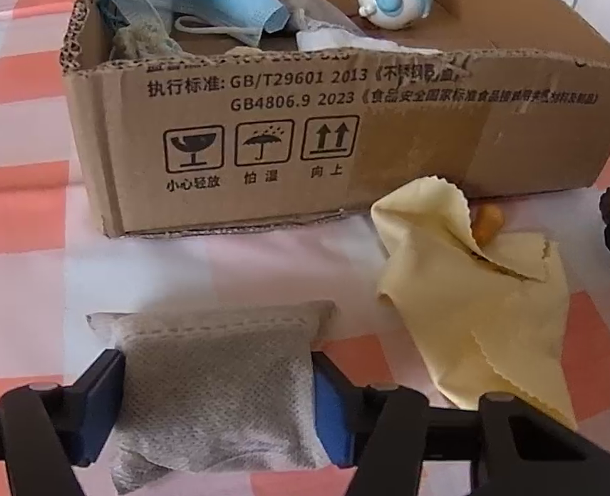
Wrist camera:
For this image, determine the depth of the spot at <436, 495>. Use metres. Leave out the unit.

0.154

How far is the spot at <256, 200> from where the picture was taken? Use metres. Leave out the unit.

0.204

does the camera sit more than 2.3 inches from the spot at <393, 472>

Yes

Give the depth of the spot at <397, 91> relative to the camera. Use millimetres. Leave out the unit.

181

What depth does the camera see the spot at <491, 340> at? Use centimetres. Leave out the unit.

17.8

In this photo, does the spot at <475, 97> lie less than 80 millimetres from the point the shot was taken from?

No

